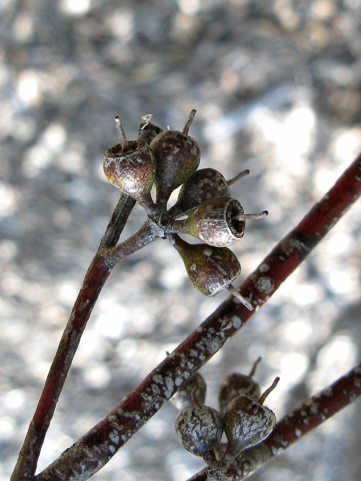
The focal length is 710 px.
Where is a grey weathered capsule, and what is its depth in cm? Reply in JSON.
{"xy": [199, 429], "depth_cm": 11.2}
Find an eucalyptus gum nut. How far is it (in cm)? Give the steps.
Location: (173, 160)
Endpoints: (164, 199), (180, 131)
Size in the image = sqrt((180 - 164)^2 + (199 - 131)^2) = 70 px
True size: about 1.1 cm
Depth = focal length * true size / size in the image = 710 * 1.1 / 70 = 11.2 cm
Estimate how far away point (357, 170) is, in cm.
13.5
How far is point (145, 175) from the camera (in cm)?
10.3
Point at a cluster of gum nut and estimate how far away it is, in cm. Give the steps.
Location: (191, 203)
Endpoints: (117, 117), (251, 309)
Size in the image = sqrt((251 - 117)^2 + (309 - 117)^2) = 234 px
True size: about 3.5 cm
Depth = focal length * true size / size in the image = 710 * 3.5 / 234 = 10.6 cm
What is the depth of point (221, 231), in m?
0.100
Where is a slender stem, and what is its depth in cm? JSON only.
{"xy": [134, 243], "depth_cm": 10.9}
